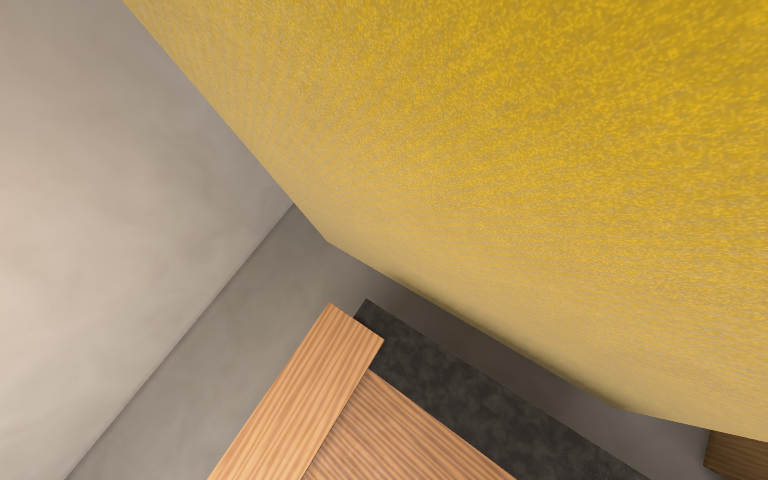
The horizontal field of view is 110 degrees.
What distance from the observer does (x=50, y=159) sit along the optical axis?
48.90 inches

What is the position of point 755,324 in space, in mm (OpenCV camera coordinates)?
(588, 134, 433)

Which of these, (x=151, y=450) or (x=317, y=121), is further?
(x=151, y=450)

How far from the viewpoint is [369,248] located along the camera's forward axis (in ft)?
4.900

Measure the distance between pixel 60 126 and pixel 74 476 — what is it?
246.5 centimetres

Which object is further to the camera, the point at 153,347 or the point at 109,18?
the point at 153,347

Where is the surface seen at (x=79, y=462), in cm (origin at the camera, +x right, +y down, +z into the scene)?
(-223.5, 163.3, 200.5)

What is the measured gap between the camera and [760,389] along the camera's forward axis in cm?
56.7

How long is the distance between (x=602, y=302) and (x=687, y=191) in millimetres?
393

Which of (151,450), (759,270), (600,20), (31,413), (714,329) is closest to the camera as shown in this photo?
(600,20)

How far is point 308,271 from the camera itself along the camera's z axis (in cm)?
235.0

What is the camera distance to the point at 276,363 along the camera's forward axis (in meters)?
2.070

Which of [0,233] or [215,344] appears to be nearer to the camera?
[0,233]

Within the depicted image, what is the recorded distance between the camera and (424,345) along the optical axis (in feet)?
4.215

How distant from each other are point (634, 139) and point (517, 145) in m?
0.131

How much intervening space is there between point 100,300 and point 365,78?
217.0cm

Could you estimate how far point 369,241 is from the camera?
4.484ft

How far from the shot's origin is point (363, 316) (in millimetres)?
1389

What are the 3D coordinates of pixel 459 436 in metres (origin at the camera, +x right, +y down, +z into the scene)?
(0.309, 0.805, 1.119)

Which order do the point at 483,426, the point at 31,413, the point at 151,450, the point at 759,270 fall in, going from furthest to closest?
1. the point at 151,450
2. the point at 31,413
3. the point at 483,426
4. the point at 759,270

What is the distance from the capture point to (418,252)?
1077mm

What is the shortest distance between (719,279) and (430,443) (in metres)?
1.106

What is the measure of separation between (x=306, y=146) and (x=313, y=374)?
1.035m
